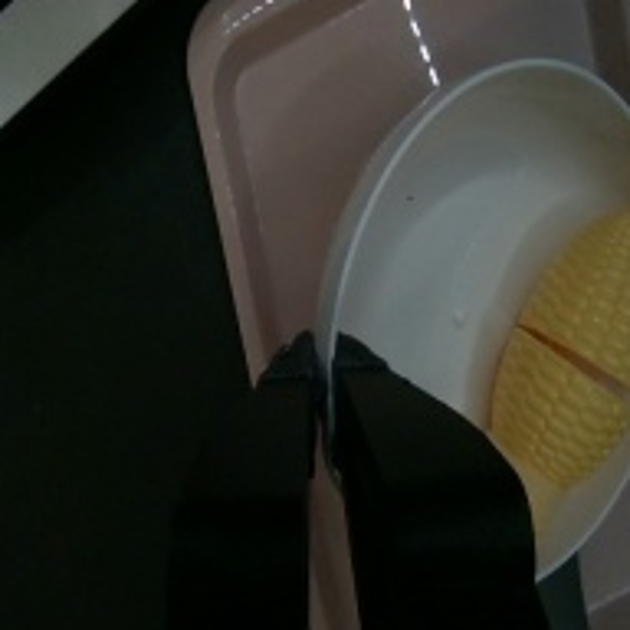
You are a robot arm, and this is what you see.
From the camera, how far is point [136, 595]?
0.191 m

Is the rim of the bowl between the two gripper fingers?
Yes, it is.

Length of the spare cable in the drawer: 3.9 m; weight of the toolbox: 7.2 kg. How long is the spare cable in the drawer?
3.9 m

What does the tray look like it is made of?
It looks like smooth, shiny plastic.

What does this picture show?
A dark gripper is at the edge of a white bowl holding yellow corn, with a pinkish tray underneath on a dark surface.

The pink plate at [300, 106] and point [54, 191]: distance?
0.089 m

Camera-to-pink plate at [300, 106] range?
0.169 m

